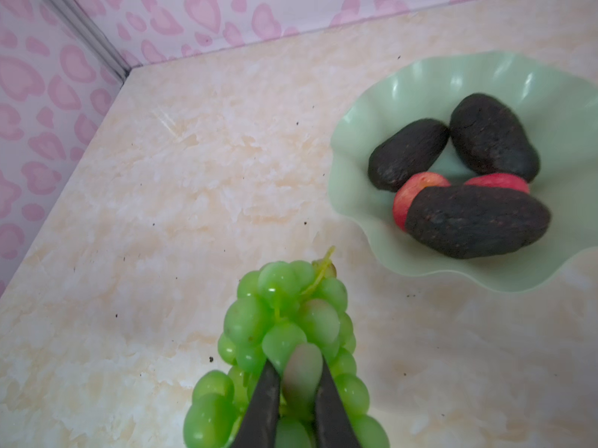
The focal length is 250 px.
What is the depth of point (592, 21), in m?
0.299
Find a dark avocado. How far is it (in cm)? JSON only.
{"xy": [469, 222], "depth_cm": 17.1}
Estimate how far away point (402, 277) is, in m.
0.248
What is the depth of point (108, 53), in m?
0.597
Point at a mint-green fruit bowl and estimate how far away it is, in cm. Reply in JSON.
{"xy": [586, 183], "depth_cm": 19.7}
